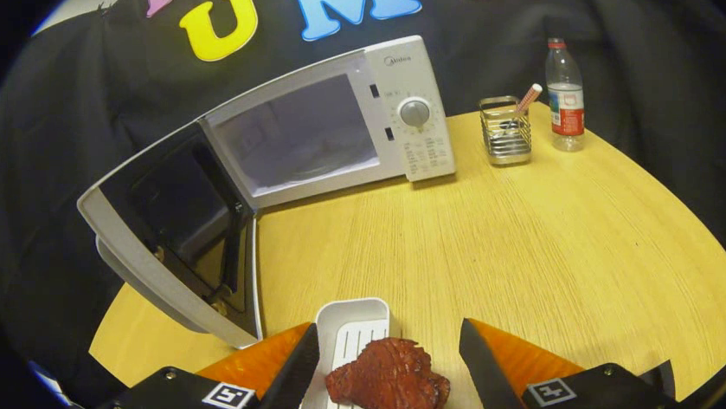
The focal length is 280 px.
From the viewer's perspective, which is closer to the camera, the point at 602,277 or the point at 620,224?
the point at 602,277

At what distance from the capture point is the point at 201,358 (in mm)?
265

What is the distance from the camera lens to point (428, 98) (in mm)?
327

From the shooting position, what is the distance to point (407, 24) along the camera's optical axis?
23.25 inches

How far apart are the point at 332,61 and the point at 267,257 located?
32.4 cm

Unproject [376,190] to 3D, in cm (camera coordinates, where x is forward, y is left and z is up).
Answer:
(44.8, -2.2, 2.6)

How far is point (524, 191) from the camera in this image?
32.8cm

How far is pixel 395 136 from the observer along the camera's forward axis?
37.1 centimetres

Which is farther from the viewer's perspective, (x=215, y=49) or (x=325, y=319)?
(x=215, y=49)

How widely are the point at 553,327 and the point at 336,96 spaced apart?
0.401m

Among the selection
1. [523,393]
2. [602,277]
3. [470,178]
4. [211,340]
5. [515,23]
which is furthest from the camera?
[515,23]

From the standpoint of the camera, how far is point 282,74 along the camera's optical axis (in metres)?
0.713

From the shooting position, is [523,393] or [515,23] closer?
[523,393]

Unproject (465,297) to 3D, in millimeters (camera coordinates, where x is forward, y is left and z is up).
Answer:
(235, -93, -98)

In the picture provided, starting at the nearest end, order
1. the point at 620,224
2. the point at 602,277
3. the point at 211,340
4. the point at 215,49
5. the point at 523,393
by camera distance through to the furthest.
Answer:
the point at 523,393, the point at 602,277, the point at 620,224, the point at 211,340, the point at 215,49

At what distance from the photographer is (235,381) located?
7.6 centimetres

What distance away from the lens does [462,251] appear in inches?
11.19

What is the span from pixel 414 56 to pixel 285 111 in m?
0.220

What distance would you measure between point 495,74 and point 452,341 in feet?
2.386

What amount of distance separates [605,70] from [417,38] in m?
0.642

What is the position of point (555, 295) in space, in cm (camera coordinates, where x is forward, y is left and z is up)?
(19.7, -16.9, -9.1)

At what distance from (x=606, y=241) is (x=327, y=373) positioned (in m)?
0.313

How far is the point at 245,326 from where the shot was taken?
242mm
